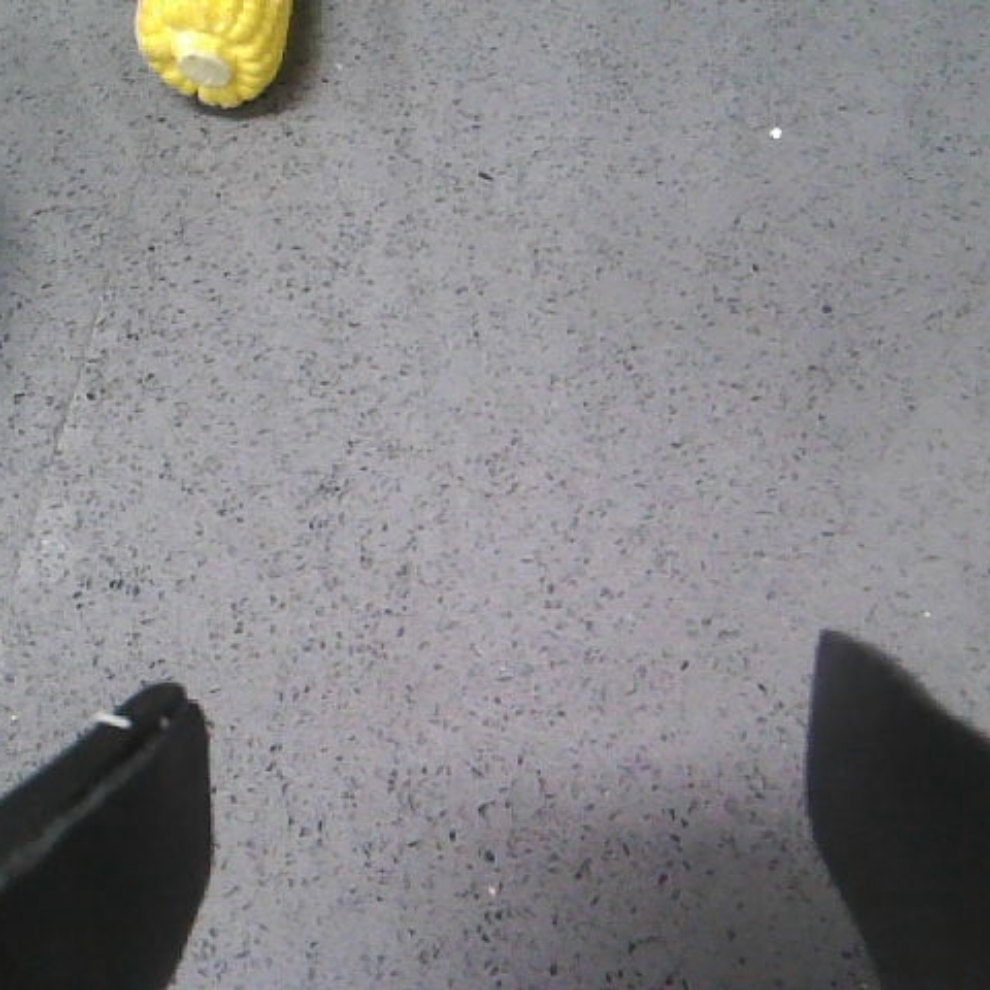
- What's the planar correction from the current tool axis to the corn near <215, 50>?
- Move 0.101 m to the left and 0.083 m up.
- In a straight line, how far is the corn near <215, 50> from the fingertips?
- The corn near <215, 50> is 0.308 m away.
